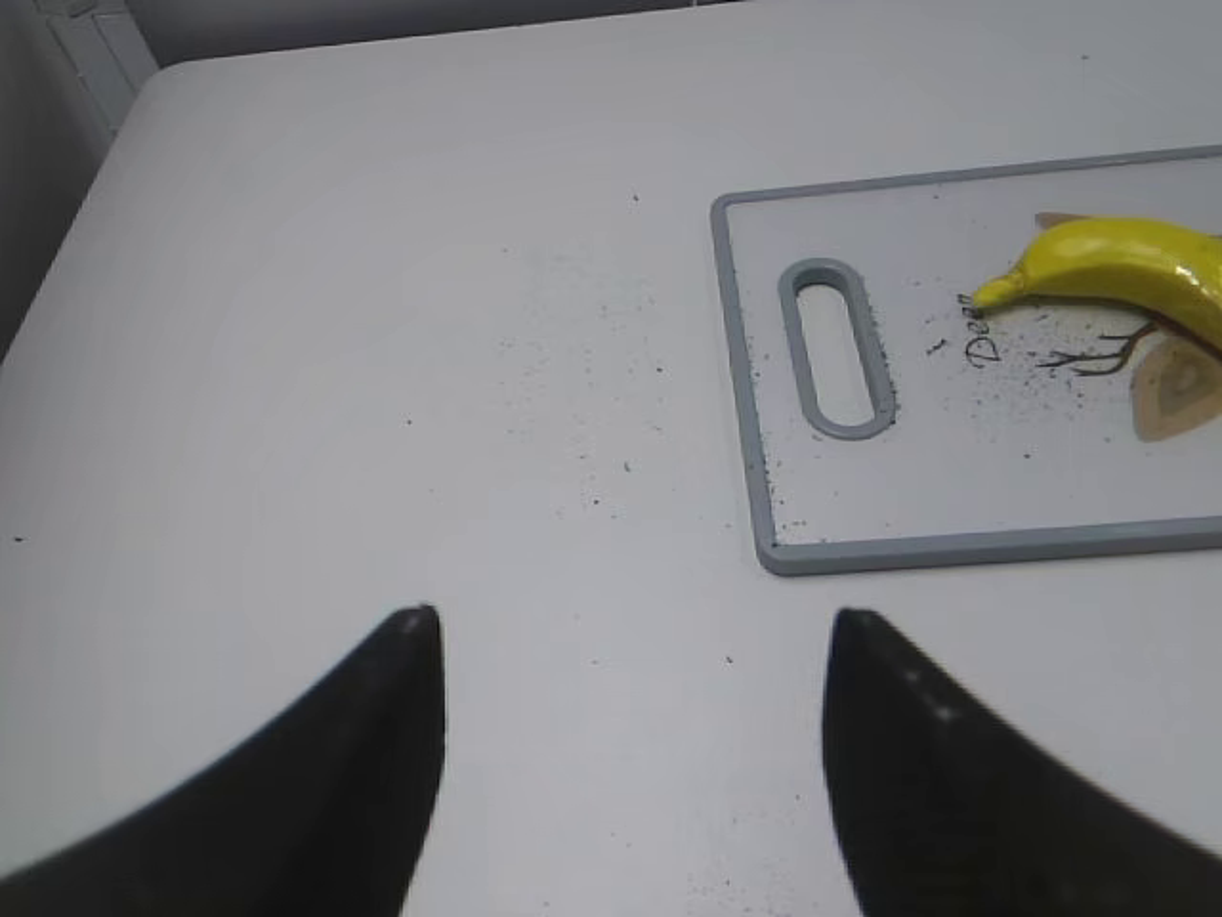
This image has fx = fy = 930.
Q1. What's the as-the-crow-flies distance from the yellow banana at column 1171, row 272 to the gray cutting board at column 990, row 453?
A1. Roughly 4.5 inches.

